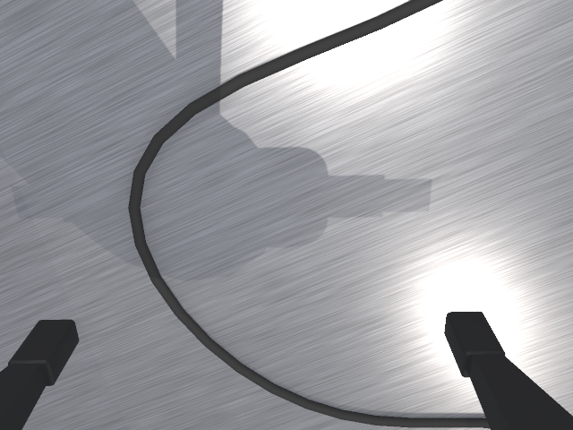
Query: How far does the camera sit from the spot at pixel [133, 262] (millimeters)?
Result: Somewhere near 235 mm.
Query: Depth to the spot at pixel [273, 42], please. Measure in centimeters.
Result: 19.5 cm or so.
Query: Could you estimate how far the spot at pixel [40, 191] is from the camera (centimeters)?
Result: About 22.2 cm from the camera.
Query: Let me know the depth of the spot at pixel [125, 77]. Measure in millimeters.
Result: 201 mm.
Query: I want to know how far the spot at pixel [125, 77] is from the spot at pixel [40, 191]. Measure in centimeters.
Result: That's roughly 6.2 cm.
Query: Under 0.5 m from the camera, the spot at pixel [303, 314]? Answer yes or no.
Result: yes
